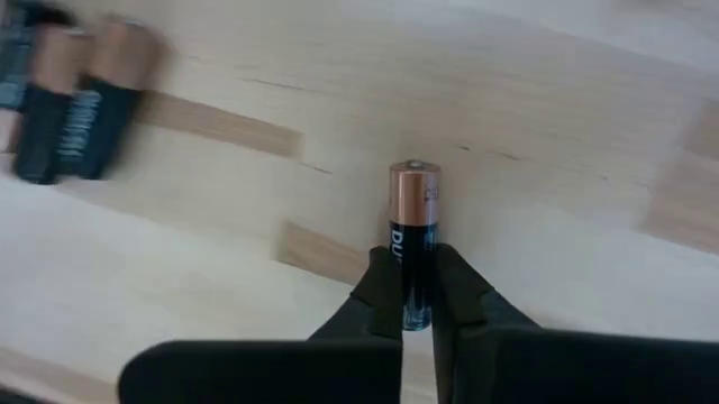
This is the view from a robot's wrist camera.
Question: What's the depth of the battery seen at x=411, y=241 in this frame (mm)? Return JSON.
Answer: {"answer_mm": 98}

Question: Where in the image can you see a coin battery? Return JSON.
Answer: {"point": null}

